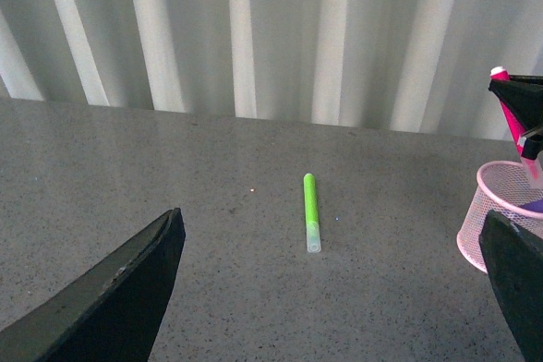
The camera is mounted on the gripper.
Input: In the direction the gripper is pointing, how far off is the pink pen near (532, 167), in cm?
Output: 23.7 centimetres.
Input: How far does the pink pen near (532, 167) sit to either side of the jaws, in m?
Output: Right 0.235 metres.
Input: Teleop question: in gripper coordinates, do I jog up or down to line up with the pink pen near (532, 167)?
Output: Down.
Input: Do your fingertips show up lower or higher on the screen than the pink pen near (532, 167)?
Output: Lower.
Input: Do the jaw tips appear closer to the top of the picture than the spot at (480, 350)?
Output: Yes.
